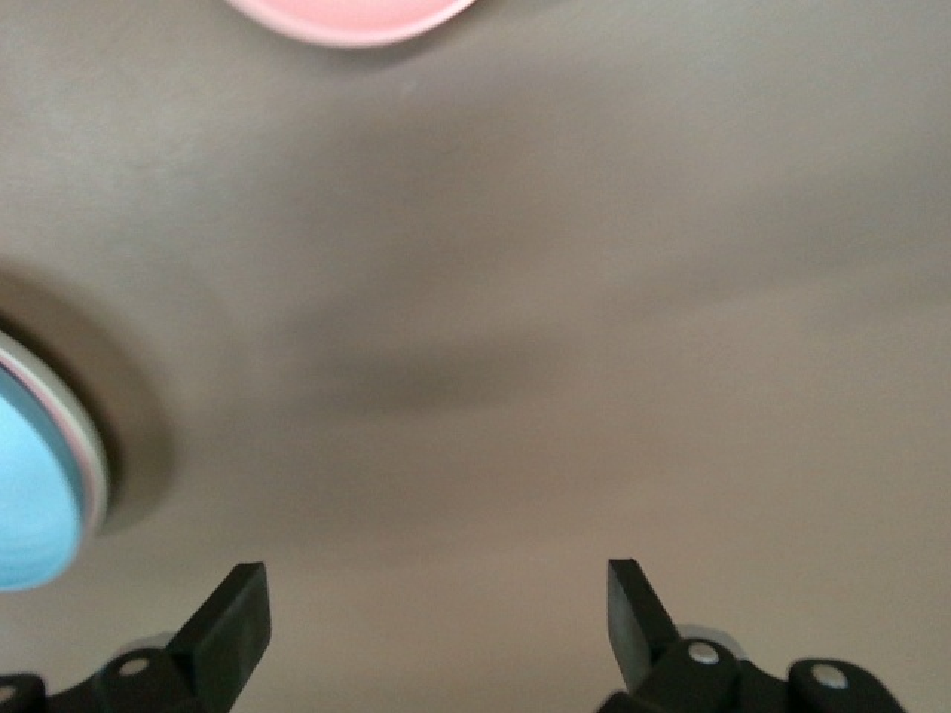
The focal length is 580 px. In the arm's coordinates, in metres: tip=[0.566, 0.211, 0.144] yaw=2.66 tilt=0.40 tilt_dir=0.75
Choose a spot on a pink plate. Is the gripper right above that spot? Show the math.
Pink plate: at (345, 23)
Going straight down, the gripper lands at: (495, 336)
Offset right in the picture ~ -0.058 m
Offset up in the picture ~ 0.140 m
Picture right, in the arm's axes = (cos(yaw), sin(yaw)) = (cos(2.66), sin(2.66)) = (-0.886, 0.463)
Picture up, in the arm's axes = (-sin(yaw), cos(yaw)) = (-0.463, -0.886)
Move = offset right * picture right + offset up * picture up = -0.058 * (-0.886, 0.463) + 0.140 * (-0.463, -0.886) = (-0.013, -0.151) m
New position = tip + move = (0.566, 0.211) + (-0.013, -0.151) = (0.553, 0.060) m
Length of the move = sqrt((-0.013)**2 + (-0.151)**2) = 0.152 m
Lined up (within 0.02 m)? 0.152 >= 0.02, so no
